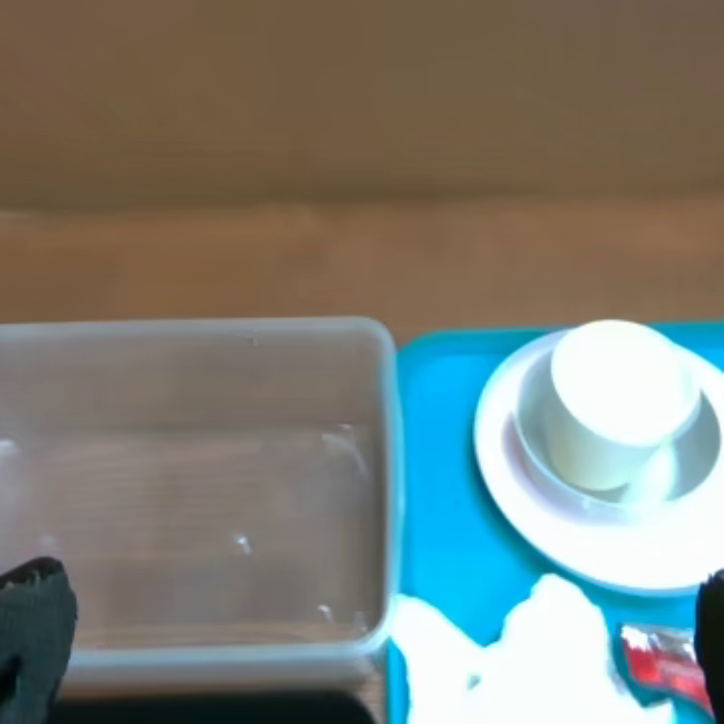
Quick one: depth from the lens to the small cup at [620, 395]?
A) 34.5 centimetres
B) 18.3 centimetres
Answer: A
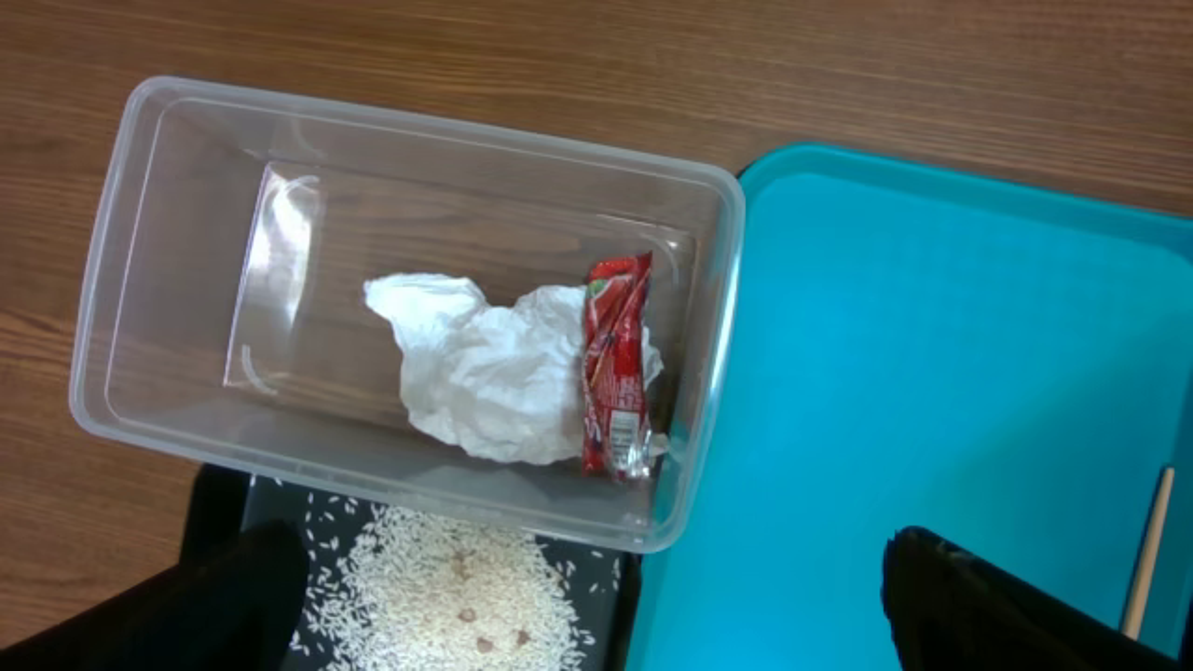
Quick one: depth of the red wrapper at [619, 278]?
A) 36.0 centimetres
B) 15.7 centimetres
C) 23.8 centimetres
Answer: A
